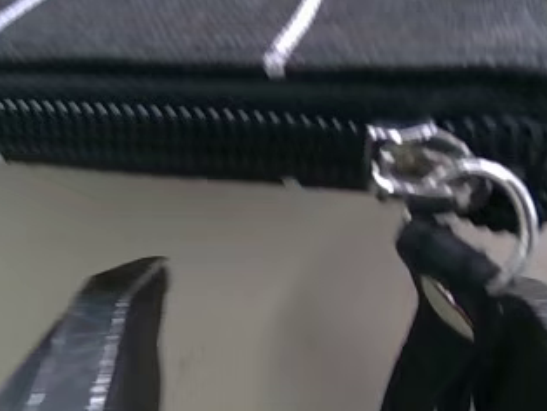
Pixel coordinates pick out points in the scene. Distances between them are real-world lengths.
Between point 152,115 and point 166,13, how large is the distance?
0.076 ft

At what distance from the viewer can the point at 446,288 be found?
83 mm

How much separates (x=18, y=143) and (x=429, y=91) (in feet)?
0.184

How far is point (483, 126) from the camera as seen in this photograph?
0.076m

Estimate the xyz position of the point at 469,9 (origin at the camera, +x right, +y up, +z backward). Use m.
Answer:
(0.026, 0.026, -0.093)

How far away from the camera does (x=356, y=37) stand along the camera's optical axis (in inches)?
3.44

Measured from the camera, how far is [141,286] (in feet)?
0.293

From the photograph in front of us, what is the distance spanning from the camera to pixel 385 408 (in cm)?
9.5

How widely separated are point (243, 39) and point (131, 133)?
19 millimetres

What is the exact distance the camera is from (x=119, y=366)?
0.066 m

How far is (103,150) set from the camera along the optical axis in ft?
0.297

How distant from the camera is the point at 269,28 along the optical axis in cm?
9.3

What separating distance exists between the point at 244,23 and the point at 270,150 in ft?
0.072

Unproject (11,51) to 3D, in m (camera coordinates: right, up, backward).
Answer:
(-0.038, 0.022, -0.098)

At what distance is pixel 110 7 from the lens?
0.107 metres

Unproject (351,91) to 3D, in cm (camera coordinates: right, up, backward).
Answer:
(0.9, 1.3, -8.1)

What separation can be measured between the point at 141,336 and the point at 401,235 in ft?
0.111
